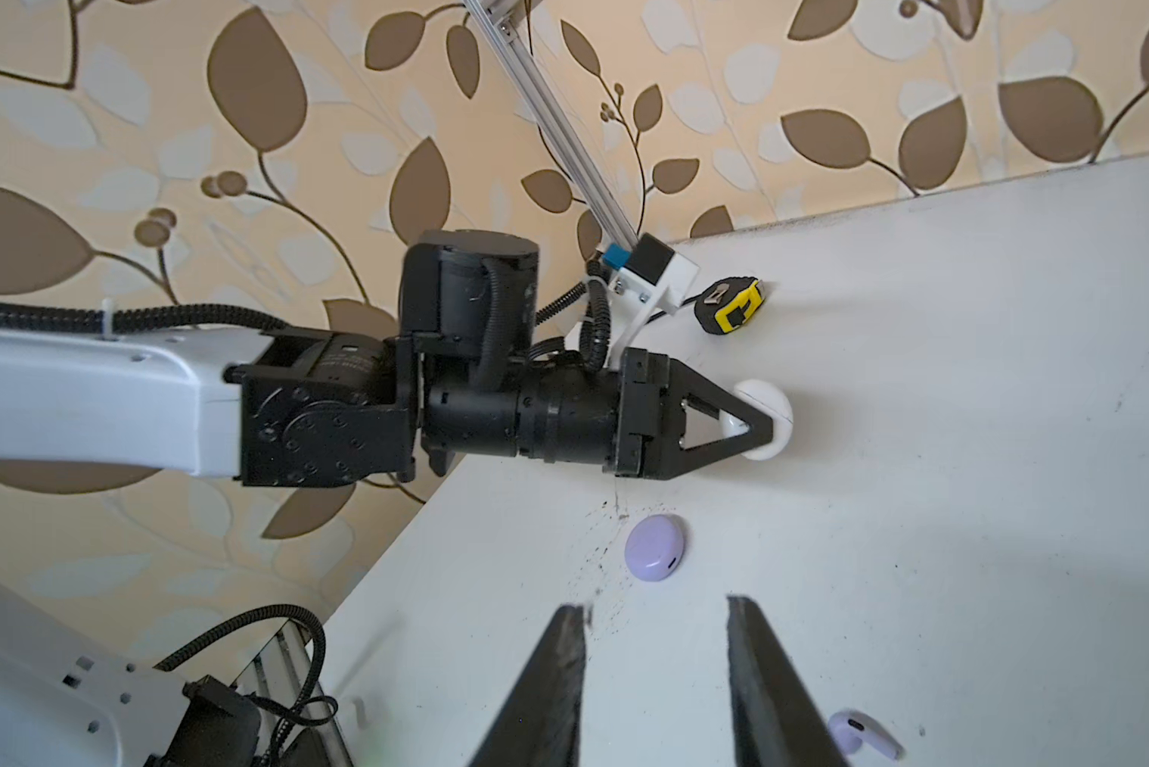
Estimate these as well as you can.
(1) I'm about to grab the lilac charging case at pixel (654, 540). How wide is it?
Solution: roughly 49 millimeters
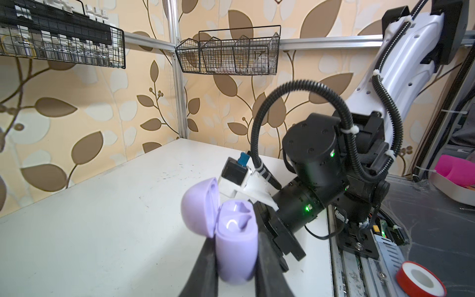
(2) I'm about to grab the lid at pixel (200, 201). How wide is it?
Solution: roughly 19 millimeters
